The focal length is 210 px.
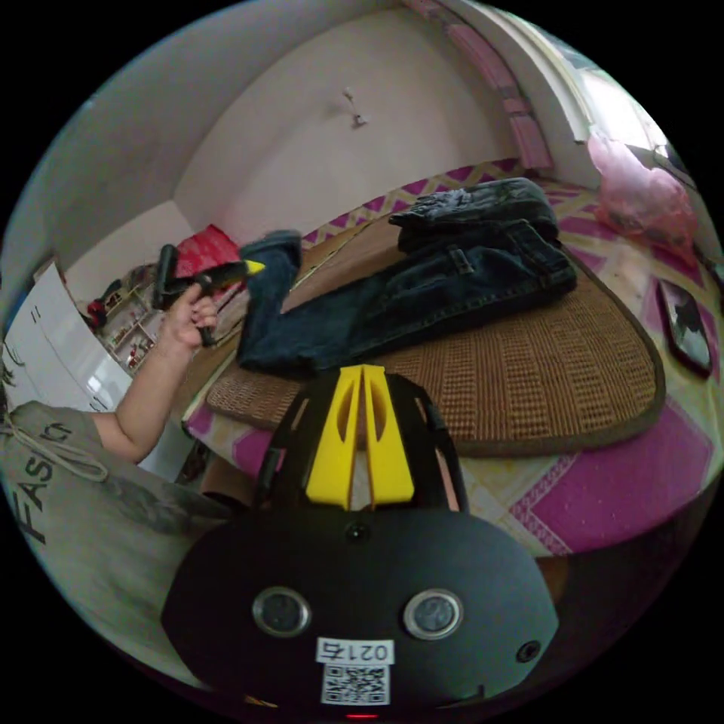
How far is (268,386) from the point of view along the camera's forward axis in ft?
1.576

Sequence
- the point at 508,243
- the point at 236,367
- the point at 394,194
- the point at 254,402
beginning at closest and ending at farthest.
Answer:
the point at 508,243, the point at 254,402, the point at 236,367, the point at 394,194

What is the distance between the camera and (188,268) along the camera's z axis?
2.149 meters

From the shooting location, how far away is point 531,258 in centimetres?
26.3

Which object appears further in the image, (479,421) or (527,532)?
(479,421)

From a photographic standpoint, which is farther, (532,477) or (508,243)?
(508,243)

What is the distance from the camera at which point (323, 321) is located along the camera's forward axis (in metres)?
0.554

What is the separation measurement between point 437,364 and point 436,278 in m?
0.159

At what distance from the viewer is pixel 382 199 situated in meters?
1.745

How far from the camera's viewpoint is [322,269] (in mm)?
1105

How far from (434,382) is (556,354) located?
164mm

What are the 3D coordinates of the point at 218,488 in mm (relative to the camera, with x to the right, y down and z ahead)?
(-551, 453, 635)

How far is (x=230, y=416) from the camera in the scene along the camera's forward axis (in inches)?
19.20

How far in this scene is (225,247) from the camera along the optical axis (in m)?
2.438

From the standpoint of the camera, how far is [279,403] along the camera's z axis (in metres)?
0.411

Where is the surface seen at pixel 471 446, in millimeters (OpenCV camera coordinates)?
(111, 81, 199)

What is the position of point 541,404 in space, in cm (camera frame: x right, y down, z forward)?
(18.7, 3.8, 17.9)

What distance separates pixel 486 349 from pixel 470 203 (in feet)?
1.602

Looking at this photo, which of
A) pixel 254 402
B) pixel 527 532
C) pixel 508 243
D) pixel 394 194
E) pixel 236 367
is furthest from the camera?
pixel 394 194

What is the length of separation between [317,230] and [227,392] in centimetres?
234.1

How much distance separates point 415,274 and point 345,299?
0.254 meters

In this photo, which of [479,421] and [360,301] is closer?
[479,421]

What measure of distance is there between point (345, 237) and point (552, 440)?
6.462ft
